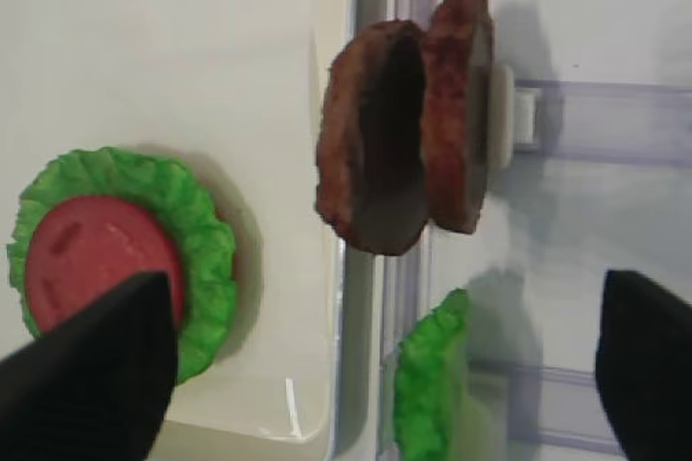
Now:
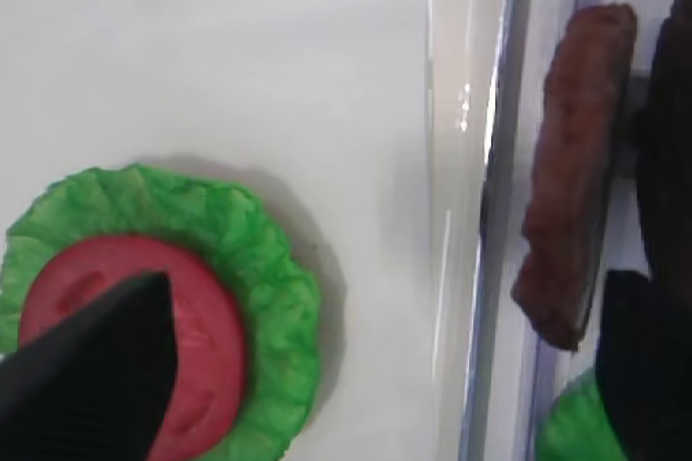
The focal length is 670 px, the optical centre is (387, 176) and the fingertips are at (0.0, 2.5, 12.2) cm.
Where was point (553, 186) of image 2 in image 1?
[327, 128]
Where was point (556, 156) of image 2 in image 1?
[329, 109]
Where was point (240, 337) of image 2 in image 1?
[177, 271]
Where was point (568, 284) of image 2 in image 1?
[340, 192]
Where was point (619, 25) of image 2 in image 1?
[383, 31]
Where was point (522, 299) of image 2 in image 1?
[317, 207]
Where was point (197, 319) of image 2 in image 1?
[145, 258]
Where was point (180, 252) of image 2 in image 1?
[134, 207]
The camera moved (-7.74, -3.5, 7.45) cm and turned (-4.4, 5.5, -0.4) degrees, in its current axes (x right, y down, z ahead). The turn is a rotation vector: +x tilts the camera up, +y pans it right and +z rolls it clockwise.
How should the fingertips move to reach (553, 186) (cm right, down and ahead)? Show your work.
In image 1: (327, 128)
Lens distortion: small
Corrected for the turn = (327, 128) rotated by (4.4, -5.5, 0.4) degrees = (261, 74)
Parallax in x = 261 - 553 = -292 px
Pixels from centre = 261 - 387 = -126 px
Depth = (focal length * move right - pixels from centre * move ahead) / parallax = (670 * (-7.74) - (-126) * 7.45) / (-292) = (-5185.8 - (-938.7)) / (-292) = -4247.1 / (-292) = 14.5 cm
Right of the camera = (x - centre x) * depth / focal length = (553 - 387) * 14.5 / 670 = 3.6 cm
Down from the camera = (y - centre y) * depth / focal length = (186 - 176) * 14.5 / 670 = 0.2 cm
Offset = (right, down, depth) - fingertips = (3.6, 0.2, 14.5) - (0.0, 2.5, 12.2) = (3.6, -2.3, 2.3) cm
Is that point where the fingertips would close? no
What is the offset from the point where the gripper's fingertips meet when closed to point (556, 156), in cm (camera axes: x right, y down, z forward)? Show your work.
In image 1: (329, 109)
Lens distortion: small
Corrected for the turn = (329, 109) rotated by (4.4, -5.5, 0.4) degrees = (263, 55)
Parallax in x = 263 - 556 = -293 px
Pixels from centre = 263 - 387 = -124 px
Depth = (focal length * move right - pixels from centre * move ahead) / parallax = (670 * (-7.74) - (-124) * 7.45) / (-293) = (-5185.8 - (-923.8)) / (-293) = -4262 / (-293) = 14.5 cm
Right of the camera = (x - centre x) * depth / focal length = (556 - 387) * 14.5 / 670 = 3.7 cm
Down from the camera = (y - centre y) * depth / focal length = (156 - 176) * 14.5 / 670 = -0.4 cm
Offset = (right, down, depth) - fingertips = (3.7, -0.4, 14.5) - (0.0, 2.5, 12.2) = (3.7, -2.9, 2.3) cm
Is that point where the fingertips would close? no
